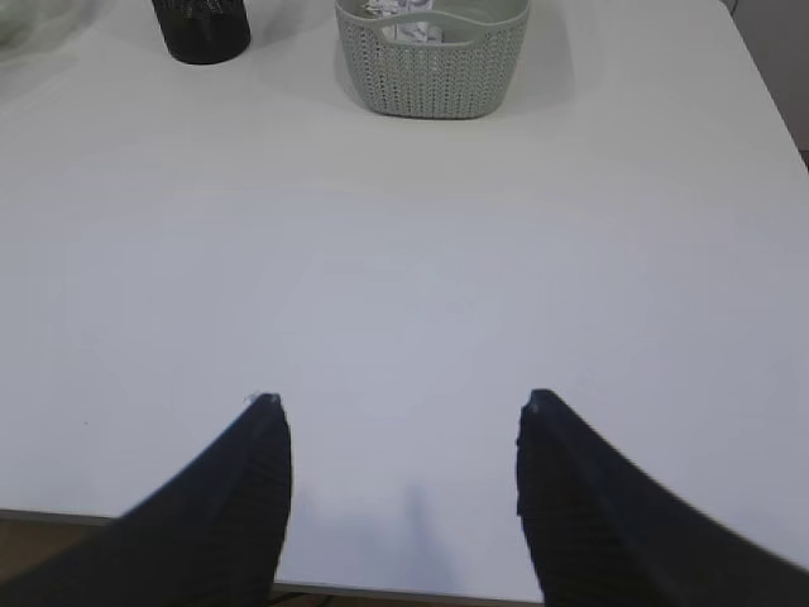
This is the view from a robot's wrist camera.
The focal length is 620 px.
How much should the claw move across and up or down to aim at the basket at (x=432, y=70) in cm? Answer in JSON. Count right and down as positive.
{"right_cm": 3.2, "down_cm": -2.2}
If the hand keeps moving straight where it points, how far until the fingertips are level with the basket in cm? Answer in JSON.
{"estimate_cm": 39.8}
